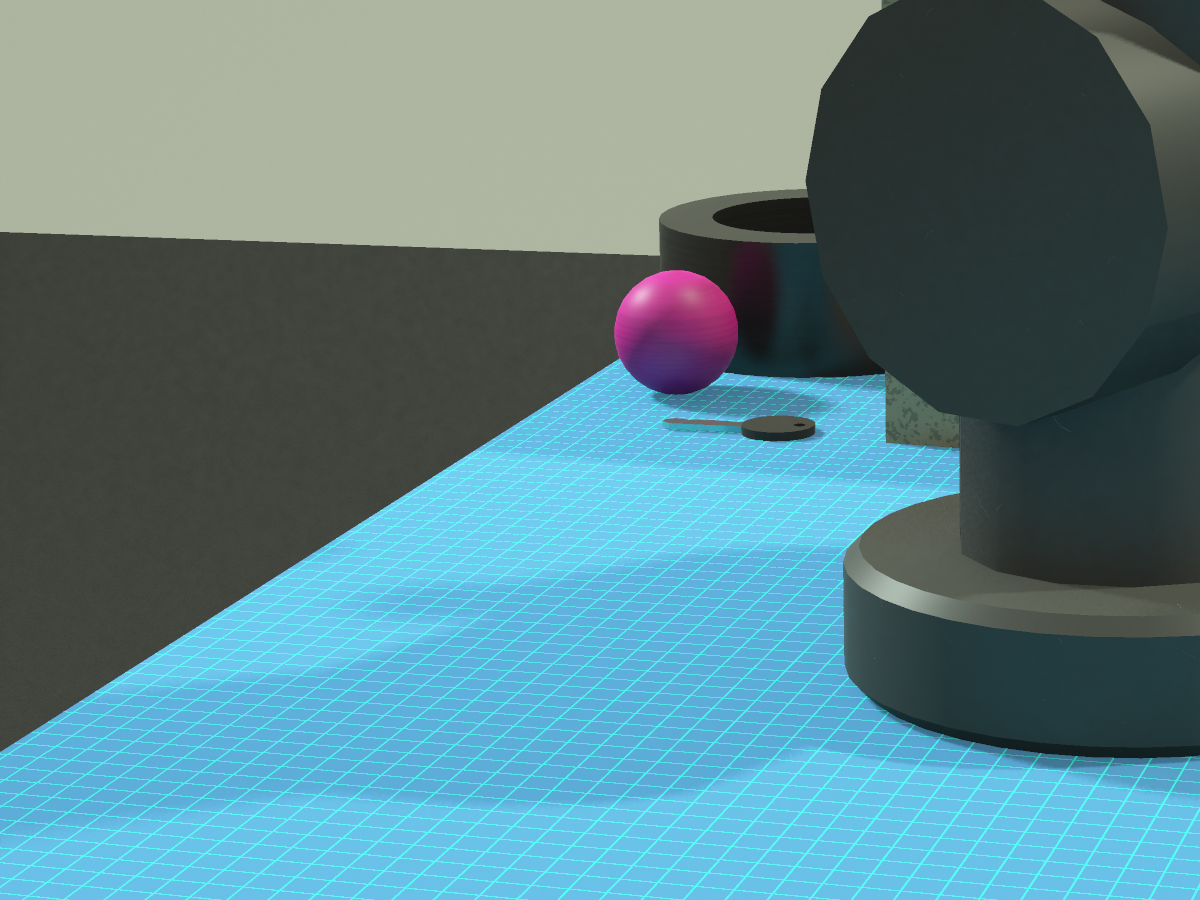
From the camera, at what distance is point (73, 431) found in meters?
4.981

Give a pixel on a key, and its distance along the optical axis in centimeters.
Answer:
(752, 427), 118.7 centimeters

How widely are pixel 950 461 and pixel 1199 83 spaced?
32.8cm

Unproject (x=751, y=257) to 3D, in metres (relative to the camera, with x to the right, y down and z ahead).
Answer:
(0.053, -0.067, 1.267)

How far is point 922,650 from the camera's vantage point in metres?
0.873

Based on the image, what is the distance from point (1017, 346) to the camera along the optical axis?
0.850m

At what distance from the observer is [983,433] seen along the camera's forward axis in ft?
2.913

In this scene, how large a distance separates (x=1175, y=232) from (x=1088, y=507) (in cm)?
8.4

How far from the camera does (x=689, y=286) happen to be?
1234 millimetres

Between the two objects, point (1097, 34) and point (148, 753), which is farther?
point (148, 753)

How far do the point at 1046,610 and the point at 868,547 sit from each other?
72mm

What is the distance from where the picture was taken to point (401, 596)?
101.2cm

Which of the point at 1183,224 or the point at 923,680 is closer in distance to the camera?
the point at 1183,224

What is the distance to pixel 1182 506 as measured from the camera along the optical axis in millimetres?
870

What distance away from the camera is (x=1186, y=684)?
849mm

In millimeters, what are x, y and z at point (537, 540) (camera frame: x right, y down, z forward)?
(-18, 27, 1067)

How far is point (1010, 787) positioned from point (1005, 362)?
10.0 centimetres
